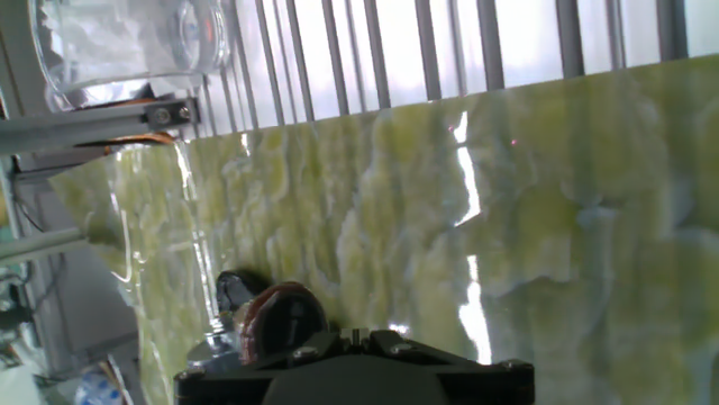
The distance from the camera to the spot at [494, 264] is 11 in.
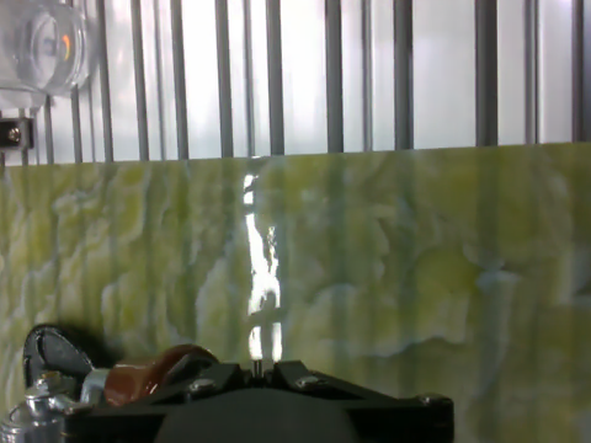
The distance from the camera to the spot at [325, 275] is 13 in.
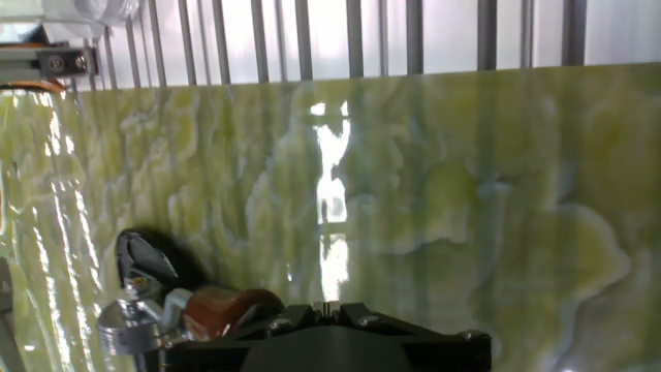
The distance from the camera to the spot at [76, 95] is 20 in.
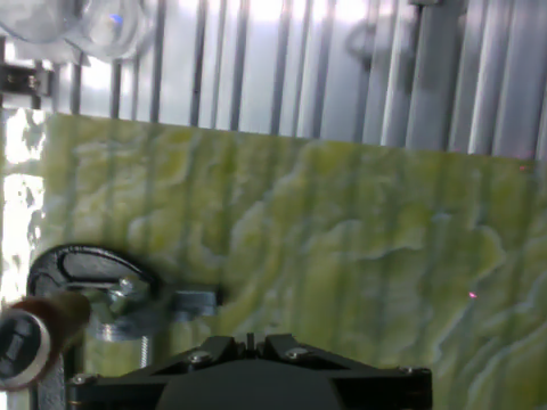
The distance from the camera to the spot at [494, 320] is 20 in.
